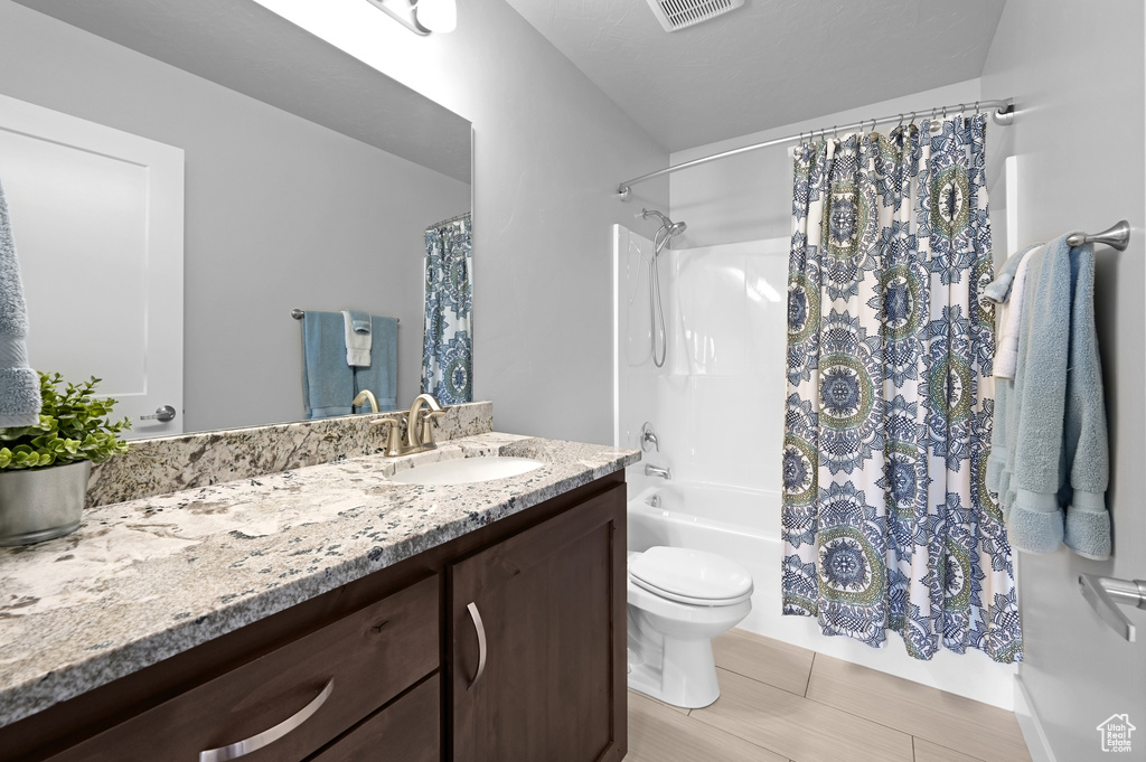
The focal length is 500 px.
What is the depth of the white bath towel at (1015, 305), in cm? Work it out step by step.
Edge pixels: (1028, 250), (1001, 379)
Physical span ≈ 33.3 cm
Apparent span = √((1028 - 1001)² + (379 - 250)²) = 132 px
Depth = focal length · physical span / apparent span = 500 · 33.3 / 132 = 126.1 cm
